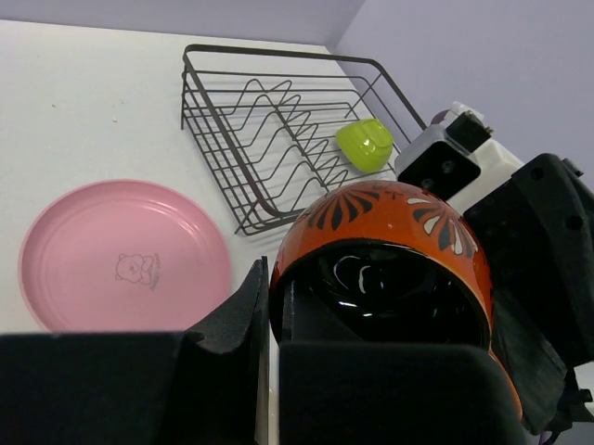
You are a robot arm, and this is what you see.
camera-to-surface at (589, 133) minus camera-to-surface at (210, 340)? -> 51.4 centimeters.
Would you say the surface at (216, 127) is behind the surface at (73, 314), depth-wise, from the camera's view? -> Yes.
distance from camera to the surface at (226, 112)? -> 57.9 centimeters.
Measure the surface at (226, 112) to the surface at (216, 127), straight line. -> 4.1 centimeters.
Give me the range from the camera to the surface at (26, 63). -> 44.8 centimeters.
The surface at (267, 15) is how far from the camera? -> 69.0 centimeters.
